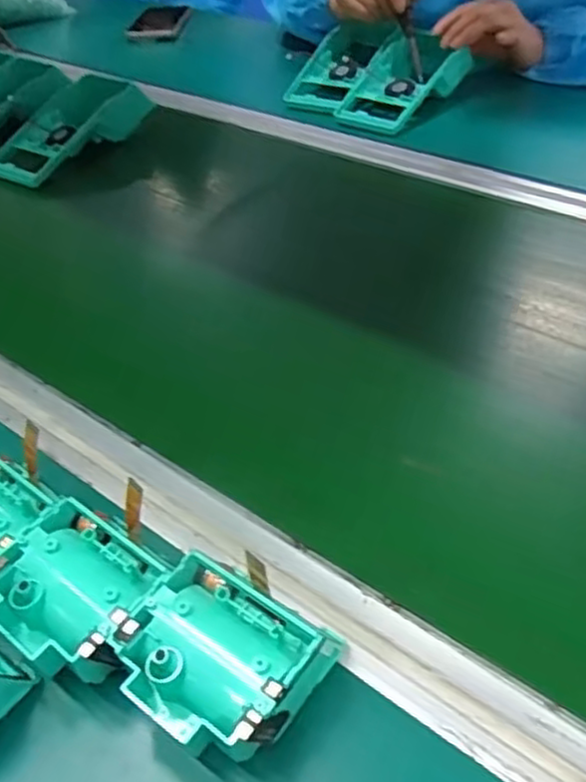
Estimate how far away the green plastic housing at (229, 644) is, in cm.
30.4
